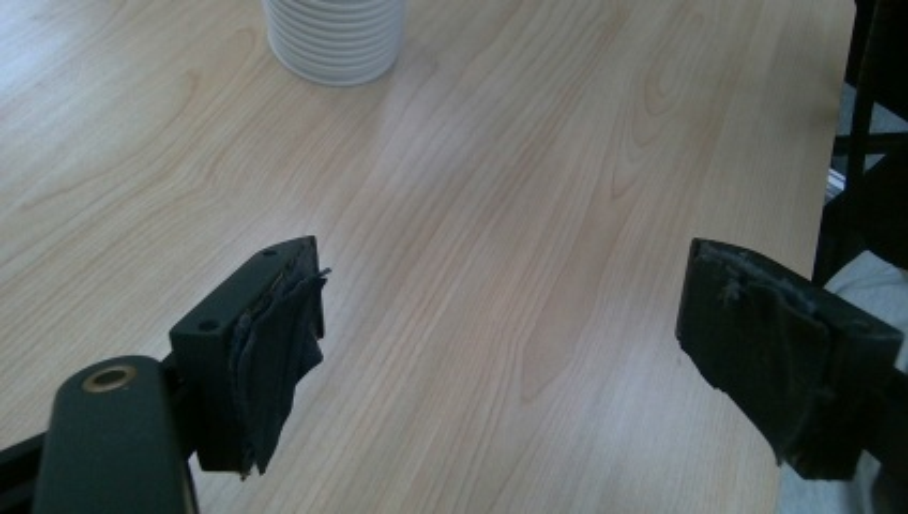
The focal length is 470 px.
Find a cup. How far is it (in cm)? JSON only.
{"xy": [335, 37], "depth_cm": 22.6}
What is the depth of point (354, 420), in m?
0.19
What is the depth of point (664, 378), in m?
0.23
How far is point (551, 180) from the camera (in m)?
0.26
